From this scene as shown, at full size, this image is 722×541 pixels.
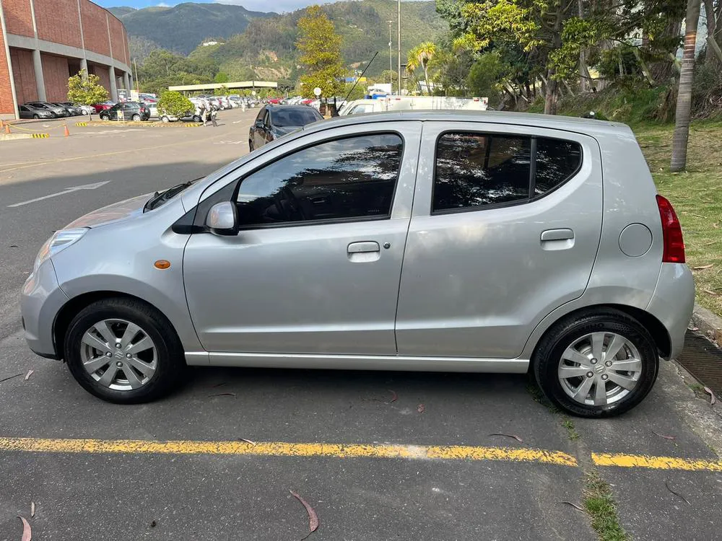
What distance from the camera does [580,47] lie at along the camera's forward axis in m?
13.9

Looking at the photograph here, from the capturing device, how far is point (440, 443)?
3.29 m

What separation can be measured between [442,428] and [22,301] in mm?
2738

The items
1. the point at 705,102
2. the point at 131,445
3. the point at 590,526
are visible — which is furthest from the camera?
the point at 705,102

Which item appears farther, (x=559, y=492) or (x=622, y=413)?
(x=622, y=413)

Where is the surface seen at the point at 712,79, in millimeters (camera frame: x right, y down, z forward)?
(9772, -5302, 16031)

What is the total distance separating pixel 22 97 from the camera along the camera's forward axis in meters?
56.4

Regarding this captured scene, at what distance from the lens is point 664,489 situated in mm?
2908

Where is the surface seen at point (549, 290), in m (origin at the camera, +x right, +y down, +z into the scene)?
(1.09, 0.11, 3.34)

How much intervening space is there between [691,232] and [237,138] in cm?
2342

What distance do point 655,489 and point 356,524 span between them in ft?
5.02

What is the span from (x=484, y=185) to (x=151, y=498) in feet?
8.08

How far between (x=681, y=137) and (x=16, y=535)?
12.1 metres

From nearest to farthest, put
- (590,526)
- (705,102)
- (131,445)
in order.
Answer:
(590,526) < (131,445) < (705,102)

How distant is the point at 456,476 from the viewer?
3.00 m

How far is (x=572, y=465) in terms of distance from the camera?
122 inches

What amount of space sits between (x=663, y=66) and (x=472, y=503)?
894 inches

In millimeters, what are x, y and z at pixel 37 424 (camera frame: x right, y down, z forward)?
(-1940, 923, 3459)

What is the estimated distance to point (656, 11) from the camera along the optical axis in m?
13.3

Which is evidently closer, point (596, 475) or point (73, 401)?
point (596, 475)

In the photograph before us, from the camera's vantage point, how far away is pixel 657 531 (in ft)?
8.59

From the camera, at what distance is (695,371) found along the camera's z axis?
4.23 metres

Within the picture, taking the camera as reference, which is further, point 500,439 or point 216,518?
point 500,439
